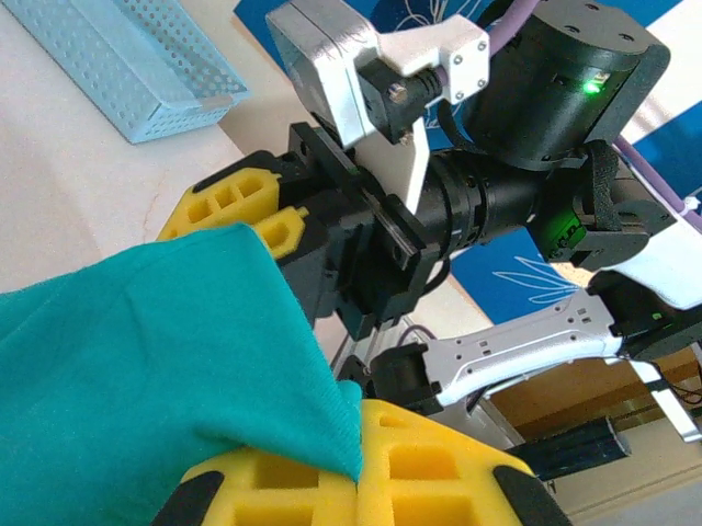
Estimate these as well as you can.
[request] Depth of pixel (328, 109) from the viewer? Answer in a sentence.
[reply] The distance from the camera to pixel (328, 109) is 14 cm.
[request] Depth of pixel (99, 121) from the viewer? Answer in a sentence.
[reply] The distance from the camera to pixel (99, 121) is 52 cm.
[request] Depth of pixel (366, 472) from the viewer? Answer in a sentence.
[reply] The distance from the camera to pixel (366, 472) is 6 cm.
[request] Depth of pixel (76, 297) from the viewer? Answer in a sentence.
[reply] The distance from the camera to pixel (76, 297) is 12 cm.
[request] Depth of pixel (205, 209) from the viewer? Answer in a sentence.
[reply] The distance from the camera to pixel (205, 209) is 18 cm.
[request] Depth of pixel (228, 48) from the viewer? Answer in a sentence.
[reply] The distance from the camera to pixel (228, 48) is 70 cm.
